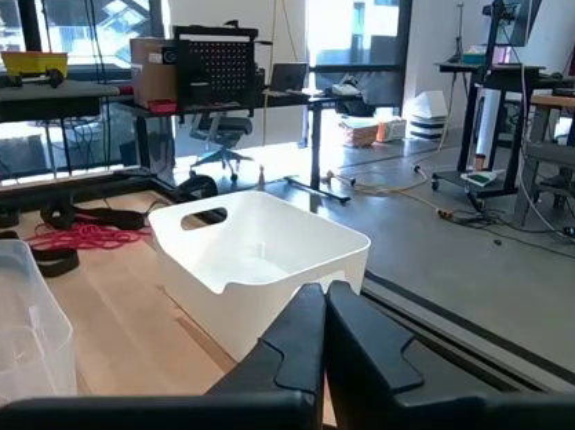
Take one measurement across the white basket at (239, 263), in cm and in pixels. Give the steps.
Actual size: about 15.9 cm
Edges: (174, 298), (316, 216)
Size in the image = sqrt((316 - 174)^2 + (298 - 216)^2) = 164 px
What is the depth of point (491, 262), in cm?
253.2
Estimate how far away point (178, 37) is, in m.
2.333
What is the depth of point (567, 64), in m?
5.303
